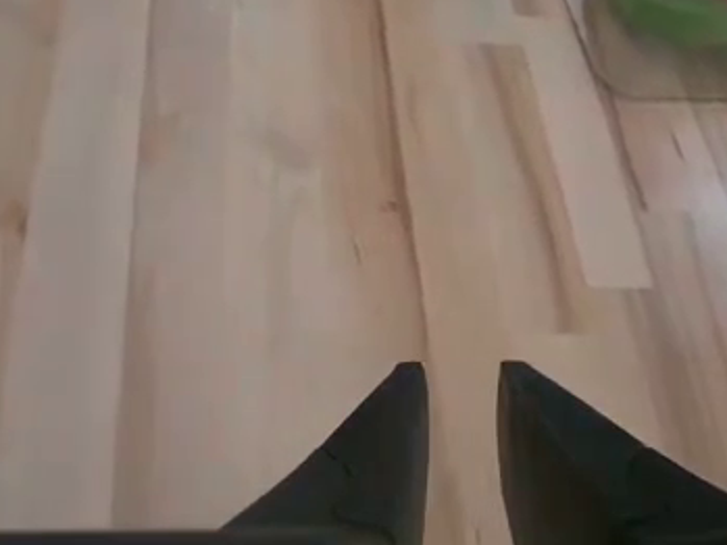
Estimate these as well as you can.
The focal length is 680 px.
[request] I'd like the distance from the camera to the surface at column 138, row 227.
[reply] 330 millimetres
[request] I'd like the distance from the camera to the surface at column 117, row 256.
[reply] 321 millimetres
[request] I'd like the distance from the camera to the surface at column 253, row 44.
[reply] 399 millimetres
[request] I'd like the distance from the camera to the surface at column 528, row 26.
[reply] 450 millimetres
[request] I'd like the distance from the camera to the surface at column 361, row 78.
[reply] 401 millimetres
